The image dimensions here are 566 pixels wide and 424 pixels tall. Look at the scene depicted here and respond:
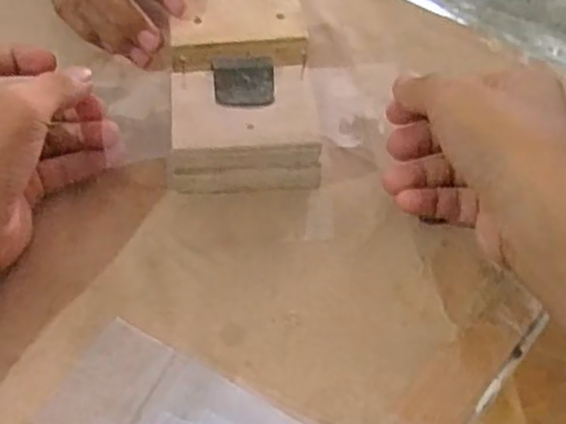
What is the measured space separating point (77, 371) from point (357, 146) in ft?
0.66

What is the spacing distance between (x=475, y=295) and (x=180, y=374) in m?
0.14

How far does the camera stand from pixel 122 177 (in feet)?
1.26

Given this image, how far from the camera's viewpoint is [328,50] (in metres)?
0.47

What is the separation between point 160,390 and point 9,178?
0.12m

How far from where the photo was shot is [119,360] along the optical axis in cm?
32.3

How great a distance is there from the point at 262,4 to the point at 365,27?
0.08 meters

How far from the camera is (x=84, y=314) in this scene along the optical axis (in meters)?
0.34

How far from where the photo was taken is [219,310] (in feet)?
1.11

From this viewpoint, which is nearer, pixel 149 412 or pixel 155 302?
pixel 149 412

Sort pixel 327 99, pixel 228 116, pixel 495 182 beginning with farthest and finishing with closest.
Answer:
pixel 327 99 → pixel 228 116 → pixel 495 182

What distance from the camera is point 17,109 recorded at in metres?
0.32

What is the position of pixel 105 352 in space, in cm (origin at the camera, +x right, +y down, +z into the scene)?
(-8.3, 6.6, 32.6)

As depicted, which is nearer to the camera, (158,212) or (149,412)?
(149,412)

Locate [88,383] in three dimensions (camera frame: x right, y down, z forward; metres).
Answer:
(-0.088, 0.078, 0.315)

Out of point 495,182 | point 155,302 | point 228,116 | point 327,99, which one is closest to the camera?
point 495,182

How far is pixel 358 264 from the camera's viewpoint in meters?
0.36

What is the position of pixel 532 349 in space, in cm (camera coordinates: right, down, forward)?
(11.4, 6.3, 32.7)

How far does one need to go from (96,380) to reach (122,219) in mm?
94

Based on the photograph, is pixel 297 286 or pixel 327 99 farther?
pixel 327 99

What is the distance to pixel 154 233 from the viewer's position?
0.37 metres

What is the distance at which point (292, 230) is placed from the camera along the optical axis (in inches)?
14.62

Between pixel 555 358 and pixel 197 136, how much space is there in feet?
0.66
